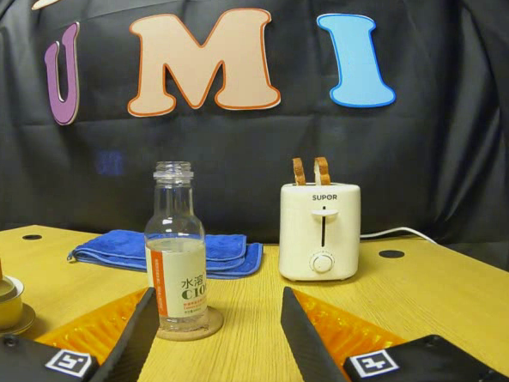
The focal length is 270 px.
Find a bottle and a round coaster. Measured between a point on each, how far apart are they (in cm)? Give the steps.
Bottle: at (173, 230), depth ≈ 24.8 cm
Round coaster: at (215, 318), depth ≈ 27.7 cm
Offset in the image plane ≈ 13.5 cm
Depth offset = 27.7 - 24.8 = 2.9 cm
Straight-line distance = √(offset in the image plane² + depth offset²) = √(13.5² + 2.9²) = 13.8 cm
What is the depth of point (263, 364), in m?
0.190
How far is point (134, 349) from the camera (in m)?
0.089
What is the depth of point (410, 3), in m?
0.522
